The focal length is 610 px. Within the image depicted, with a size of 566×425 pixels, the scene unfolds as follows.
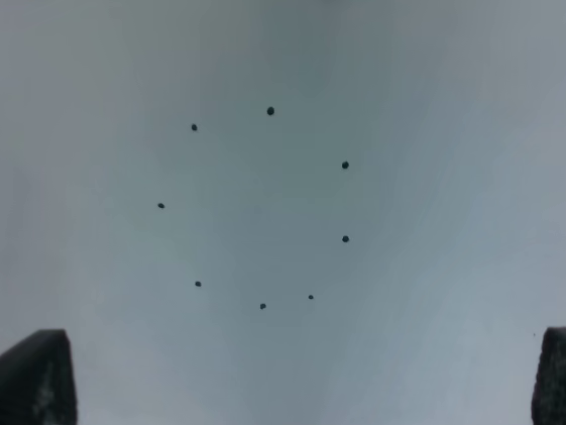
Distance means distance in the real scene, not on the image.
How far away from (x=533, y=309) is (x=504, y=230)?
36mm

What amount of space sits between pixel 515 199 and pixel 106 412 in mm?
194

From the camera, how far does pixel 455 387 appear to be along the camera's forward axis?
26.3cm

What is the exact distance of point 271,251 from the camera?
0.25 meters

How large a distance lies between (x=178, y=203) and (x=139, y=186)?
0.02 metres

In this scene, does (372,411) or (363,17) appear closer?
(363,17)

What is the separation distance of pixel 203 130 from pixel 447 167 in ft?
0.31

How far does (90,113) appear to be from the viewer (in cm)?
23.6

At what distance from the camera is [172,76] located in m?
0.23

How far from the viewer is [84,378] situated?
26.7 cm

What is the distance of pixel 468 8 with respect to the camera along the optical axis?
0.732 ft

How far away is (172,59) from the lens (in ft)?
0.76

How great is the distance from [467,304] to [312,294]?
0.209 feet

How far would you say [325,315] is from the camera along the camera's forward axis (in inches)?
10.08

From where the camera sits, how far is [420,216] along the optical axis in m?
0.24

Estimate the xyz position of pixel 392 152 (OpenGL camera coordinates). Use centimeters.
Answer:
(4.2, 2.3, -23.7)

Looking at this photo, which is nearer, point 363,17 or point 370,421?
point 363,17

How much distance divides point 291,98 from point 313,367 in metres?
0.11

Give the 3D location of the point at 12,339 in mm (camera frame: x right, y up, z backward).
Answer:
(-114, -54, -263)

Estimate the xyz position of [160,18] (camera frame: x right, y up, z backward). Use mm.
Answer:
(-45, 71, -227)
